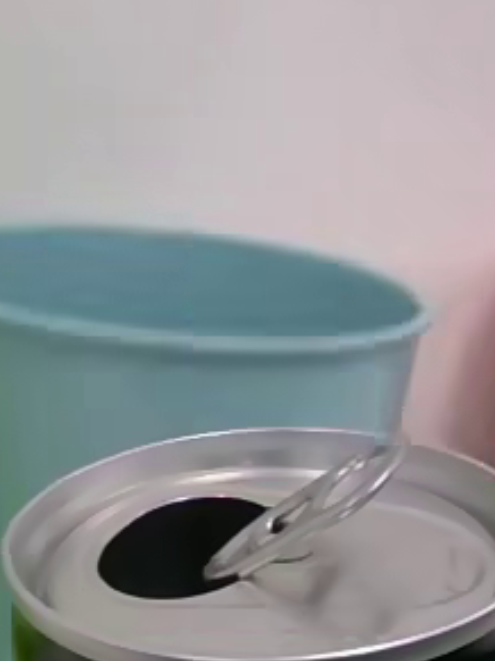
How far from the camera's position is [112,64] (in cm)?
36.0

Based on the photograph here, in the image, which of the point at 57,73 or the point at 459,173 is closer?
the point at 57,73

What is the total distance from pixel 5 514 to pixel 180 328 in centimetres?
14.4

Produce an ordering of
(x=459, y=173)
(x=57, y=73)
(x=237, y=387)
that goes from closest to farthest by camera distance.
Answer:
1. (x=237, y=387)
2. (x=57, y=73)
3. (x=459, y=173)

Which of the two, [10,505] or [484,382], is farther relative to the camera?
[484,382]

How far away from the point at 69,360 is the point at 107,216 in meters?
0.165

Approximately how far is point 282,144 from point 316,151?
0.057ft

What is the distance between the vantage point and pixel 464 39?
0.427 metres

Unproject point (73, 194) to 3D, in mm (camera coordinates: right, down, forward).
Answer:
(-67, -51, 365)

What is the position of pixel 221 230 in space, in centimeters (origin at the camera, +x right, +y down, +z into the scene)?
(-1.1, -4.1, 39.7)

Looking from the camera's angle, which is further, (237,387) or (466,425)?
(466,425)

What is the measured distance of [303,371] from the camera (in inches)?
8.77

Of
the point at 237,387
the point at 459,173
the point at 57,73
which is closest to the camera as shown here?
the point at 237,387

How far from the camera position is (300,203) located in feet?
1.350

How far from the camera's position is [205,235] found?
1.202ft

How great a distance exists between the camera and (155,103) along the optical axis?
37.1cm

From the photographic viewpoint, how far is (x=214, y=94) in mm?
381

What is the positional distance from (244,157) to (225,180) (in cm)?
1.2

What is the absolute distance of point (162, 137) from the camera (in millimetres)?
376

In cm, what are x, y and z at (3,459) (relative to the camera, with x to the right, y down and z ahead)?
(-6.3, 3.4, 23.2)

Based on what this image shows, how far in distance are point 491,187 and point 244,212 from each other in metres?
0.138

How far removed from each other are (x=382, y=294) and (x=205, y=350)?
12.3cm

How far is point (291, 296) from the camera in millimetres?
353
